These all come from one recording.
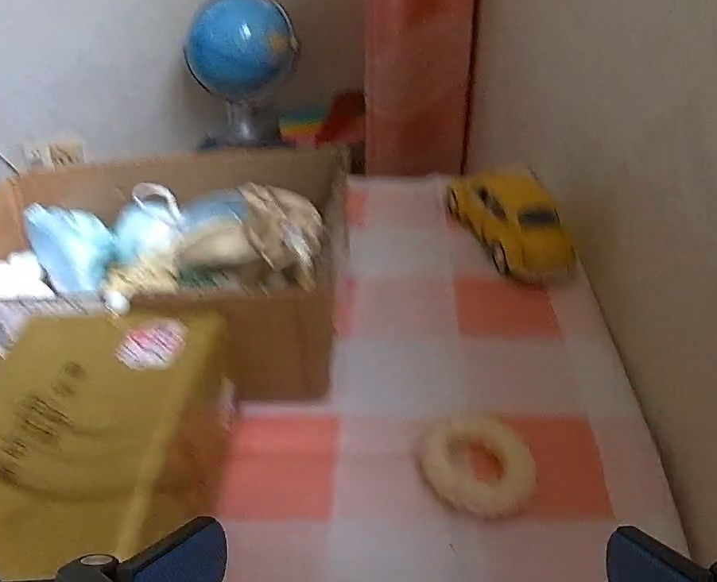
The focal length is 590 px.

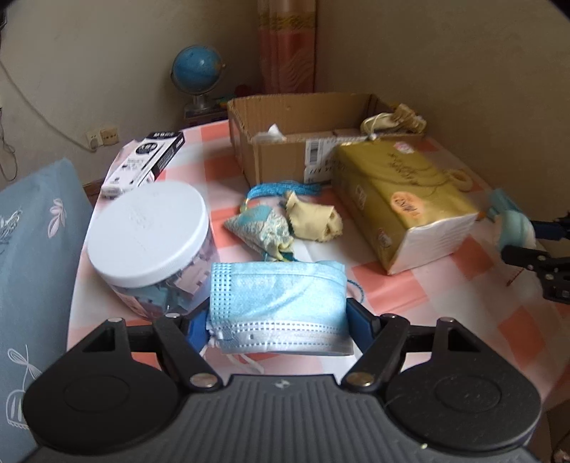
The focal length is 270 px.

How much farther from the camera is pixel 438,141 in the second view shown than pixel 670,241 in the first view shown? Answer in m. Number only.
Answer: 0.174
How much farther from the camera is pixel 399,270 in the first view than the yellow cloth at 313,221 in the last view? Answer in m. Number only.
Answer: 0.116
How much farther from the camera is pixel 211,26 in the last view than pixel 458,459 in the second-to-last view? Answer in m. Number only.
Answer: 0.621
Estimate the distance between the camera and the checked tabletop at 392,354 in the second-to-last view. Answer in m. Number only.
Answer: 0.287
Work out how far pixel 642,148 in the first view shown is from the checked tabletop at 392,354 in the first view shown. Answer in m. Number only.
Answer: 0.164
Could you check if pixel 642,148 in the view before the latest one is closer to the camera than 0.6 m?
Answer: yes
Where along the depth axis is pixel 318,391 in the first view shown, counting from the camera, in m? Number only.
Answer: 0.257
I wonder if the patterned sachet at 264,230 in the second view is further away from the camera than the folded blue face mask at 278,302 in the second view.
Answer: yes
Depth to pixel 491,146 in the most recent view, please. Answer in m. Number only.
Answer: 0.305
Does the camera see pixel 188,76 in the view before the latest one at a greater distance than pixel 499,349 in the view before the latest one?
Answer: yes
